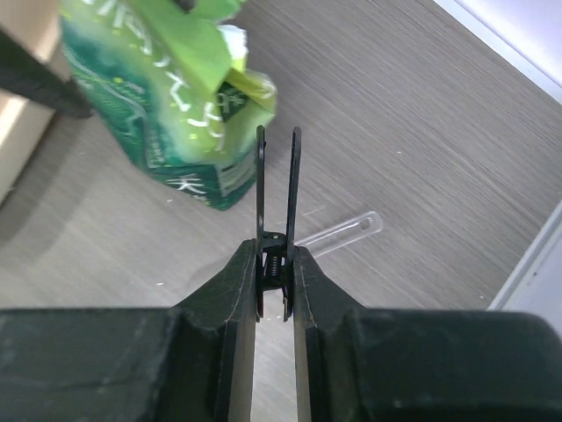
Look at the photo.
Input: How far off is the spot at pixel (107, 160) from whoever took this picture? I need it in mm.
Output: 390 millimeters.
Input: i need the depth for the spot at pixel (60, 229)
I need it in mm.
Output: Roughly 378 millimeters.
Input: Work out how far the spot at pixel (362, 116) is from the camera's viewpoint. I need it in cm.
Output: The depth is 41.9 centimeters.
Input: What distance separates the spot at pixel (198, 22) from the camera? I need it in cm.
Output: Its depth is about 20.6 centimeters.
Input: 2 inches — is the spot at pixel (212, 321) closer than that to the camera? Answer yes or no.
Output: No.
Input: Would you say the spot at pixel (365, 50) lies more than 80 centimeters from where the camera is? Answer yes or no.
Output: No.
